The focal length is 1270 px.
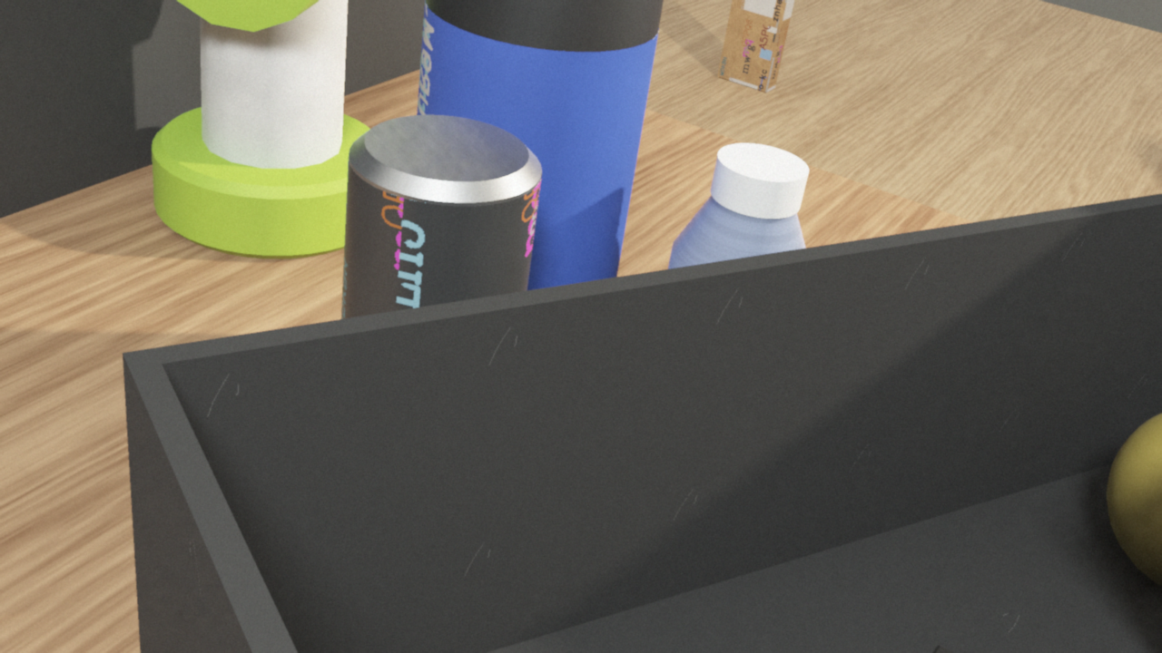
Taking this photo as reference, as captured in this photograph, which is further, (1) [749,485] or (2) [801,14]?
(2) [801,14]

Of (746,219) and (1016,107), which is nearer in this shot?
(746,219)

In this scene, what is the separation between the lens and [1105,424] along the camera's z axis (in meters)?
0.478

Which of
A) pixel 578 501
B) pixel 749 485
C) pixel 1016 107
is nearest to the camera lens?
pixel 578 501

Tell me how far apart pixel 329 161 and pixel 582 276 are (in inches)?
7.29

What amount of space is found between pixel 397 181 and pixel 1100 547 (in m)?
0.286

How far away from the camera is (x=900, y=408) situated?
0.406 meters

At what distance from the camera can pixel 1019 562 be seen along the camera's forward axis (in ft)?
1.428

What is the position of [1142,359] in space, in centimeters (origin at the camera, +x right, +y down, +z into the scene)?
(20.7, 1.2, 46.7)

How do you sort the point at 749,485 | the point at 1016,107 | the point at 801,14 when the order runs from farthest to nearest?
the point at 801,14, the point at 1016,107, the point at 749,485

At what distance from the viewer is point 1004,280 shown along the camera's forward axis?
39.8cm

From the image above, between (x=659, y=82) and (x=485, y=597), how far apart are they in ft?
10.006

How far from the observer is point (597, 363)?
0.328m

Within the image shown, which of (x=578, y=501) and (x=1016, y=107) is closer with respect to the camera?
(x=578, y=501)

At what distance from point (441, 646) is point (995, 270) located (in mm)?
202

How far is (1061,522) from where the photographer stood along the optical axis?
18.05 inches

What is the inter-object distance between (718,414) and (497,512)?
71 millimetres

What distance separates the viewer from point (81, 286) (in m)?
0.513

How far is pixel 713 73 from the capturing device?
3438 mm

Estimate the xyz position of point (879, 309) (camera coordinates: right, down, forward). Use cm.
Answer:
(8.8, -0.5, 37.5)

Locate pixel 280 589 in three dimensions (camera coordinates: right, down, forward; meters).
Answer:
(-0.074, 0.065, 0.314)

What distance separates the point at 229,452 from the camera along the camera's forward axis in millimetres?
285

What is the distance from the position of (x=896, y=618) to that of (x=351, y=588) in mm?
178
